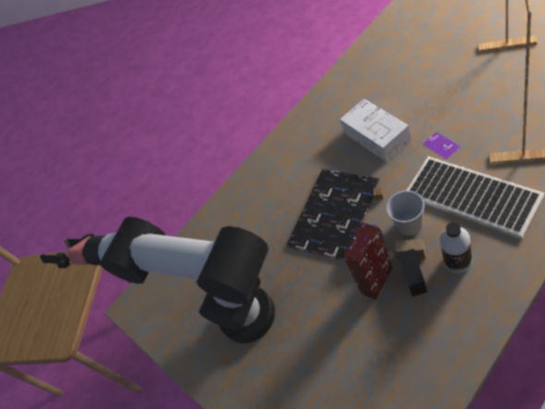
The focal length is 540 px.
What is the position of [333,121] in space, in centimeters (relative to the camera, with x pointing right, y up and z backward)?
(18.0, 24.7, -158.2)

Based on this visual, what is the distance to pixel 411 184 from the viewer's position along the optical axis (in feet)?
4.41

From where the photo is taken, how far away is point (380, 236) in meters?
1.13

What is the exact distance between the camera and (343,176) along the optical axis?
4.721ft

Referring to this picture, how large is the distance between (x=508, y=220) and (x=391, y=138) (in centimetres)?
36.3

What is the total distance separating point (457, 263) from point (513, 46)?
741mm

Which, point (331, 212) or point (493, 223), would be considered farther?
point (331, 212)

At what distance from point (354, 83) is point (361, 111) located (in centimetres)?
19.9

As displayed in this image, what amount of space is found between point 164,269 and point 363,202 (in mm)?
538

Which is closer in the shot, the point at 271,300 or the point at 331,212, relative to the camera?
the point at 271,300

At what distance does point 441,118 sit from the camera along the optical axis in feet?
4.76

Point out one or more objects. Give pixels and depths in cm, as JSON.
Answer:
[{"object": "keyboard", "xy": [476, 197], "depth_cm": 125.7}, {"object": "box", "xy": [375, 130], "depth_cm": 142.3}, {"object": "block", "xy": [412, 273], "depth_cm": 116.2}]

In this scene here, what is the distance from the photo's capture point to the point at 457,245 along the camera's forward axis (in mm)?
1102

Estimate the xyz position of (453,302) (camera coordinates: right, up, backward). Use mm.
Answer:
(395, -214, -1151)

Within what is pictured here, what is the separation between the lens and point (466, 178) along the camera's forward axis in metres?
1.30

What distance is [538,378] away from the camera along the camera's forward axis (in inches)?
68.51

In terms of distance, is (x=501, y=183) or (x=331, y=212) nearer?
(x=501, y=183)

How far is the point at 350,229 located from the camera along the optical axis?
1336mm
